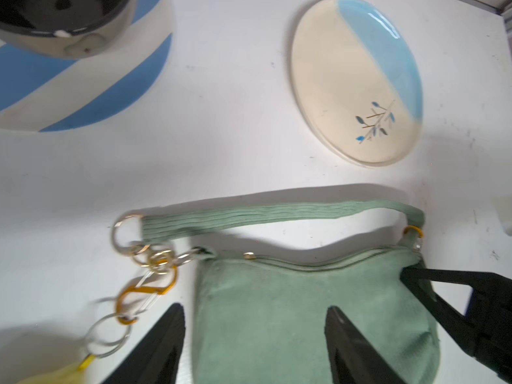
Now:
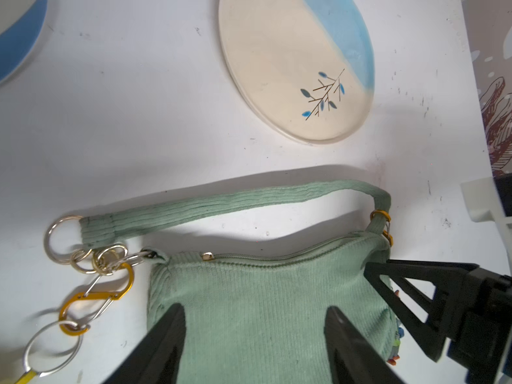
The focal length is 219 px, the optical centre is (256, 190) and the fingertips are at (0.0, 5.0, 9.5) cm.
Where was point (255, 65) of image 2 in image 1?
[318, 94]
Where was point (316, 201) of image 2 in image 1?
[351, 218]
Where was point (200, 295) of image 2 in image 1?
[243, 290]
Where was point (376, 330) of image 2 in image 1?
[413, 352]
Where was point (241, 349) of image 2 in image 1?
[276, 348]
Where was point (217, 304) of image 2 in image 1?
[257, 300]
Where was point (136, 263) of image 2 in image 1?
[186, 260]
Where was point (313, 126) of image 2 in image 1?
[366, 150]
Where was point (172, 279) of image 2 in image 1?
[221, 272]
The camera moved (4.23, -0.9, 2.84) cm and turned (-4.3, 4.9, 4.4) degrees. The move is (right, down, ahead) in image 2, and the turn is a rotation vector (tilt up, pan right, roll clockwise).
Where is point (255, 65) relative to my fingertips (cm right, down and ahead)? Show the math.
Same point in image 1: (318, 94)
Lens distortion: small
Without the rotation = (318, 94) rotated by (4.3, -4.9, -4.4) degrees = (292, 72)
Disparity in x = 292 - 255 = 37 px
Pixels from centre = 292 - 256 = 36 px
Depth = (focal length * move right - pixels from centre * move ahead) / disparity = (219 * 4.23 - 36 * 2.84) / 37 = (926.37 - 102.24) / 37 = 824.13 / 37 = 22.3 cm
Right of the camera ≈ -0.1 cm
Down from the camera ≈ -11.9 cm
From the fingertips = (right, down, depth) - fingertips = (-0.1, -11.9, 22.3) - (0.0, 5.0, 9.5) = (-0.1, -16.9, 12.8) cm
Between the fingers? no
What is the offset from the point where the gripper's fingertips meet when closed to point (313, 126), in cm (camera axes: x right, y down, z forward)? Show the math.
Same point in image 1: (366, 150)
Lens distortion: small
Without the rotation = (366, 150) rotated by (4.3, -4.9, -4.4) degrees = (341, 127)
Disparity in x = 341 - 313 = 28 px
Pixels from centre = 341 - 256 = 85 px
Depth = (focal length * move right - pixels from centre * move ahead) / disparity = (219 * 4.23 - 85 * 2.84) / 28 = (926.37 - 241.4) / 28 = 684.97 / 28 = 24.5 cm
Right of the camera ≈ 6.4 cm
Down from the camera ≈ -6.7 cm
From the fingertips = (right, down, depth) - fingertips = (6.4, -6.7, 24.5) - (0.0, 5.0, 9.5) = (6.4, -11.7, 15.0) cm
Between the fingers? no
